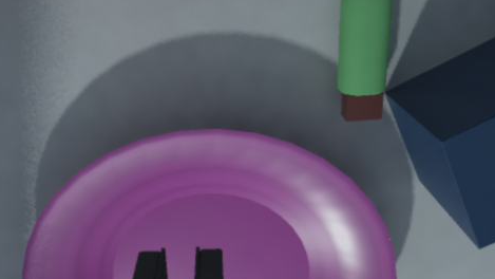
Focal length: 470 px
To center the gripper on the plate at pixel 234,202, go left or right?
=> right
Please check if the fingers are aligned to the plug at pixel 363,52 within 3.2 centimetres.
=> no
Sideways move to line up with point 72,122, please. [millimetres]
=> left by 54 millimetres
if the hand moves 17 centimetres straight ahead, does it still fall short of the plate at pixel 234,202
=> no
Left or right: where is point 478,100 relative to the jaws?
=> right
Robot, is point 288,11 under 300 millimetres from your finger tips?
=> yes
